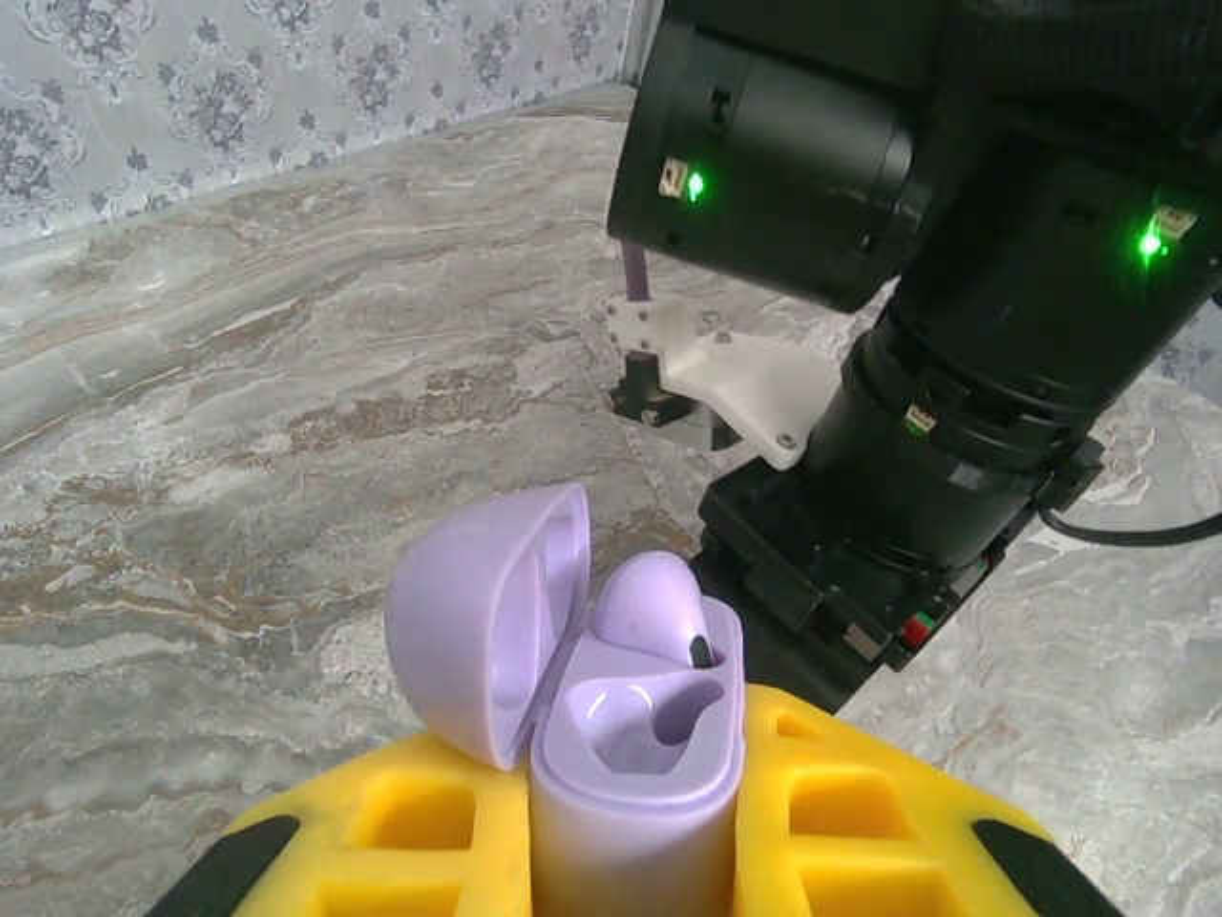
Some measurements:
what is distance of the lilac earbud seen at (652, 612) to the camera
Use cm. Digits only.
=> 8.4
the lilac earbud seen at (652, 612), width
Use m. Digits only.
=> 0.012
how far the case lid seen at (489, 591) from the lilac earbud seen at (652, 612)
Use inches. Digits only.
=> 0.9
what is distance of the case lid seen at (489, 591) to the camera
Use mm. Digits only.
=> 69
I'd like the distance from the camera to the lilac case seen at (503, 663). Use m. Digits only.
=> 0.072
